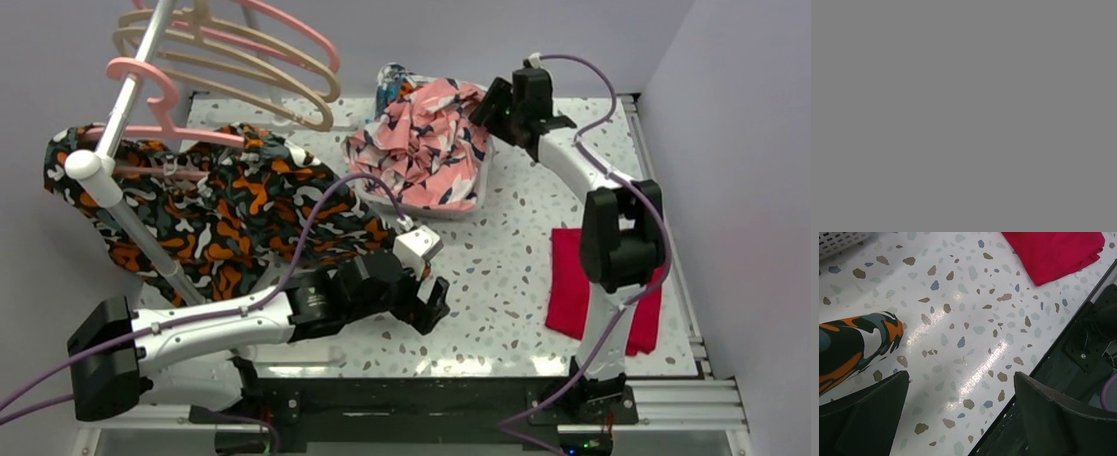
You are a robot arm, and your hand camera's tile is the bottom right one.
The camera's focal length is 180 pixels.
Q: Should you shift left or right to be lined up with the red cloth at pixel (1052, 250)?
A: Right
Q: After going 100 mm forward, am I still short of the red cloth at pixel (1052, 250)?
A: Yes
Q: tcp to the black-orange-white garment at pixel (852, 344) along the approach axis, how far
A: Approx. 5 mm
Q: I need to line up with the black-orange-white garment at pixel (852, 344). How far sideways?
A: Left: 76 mm
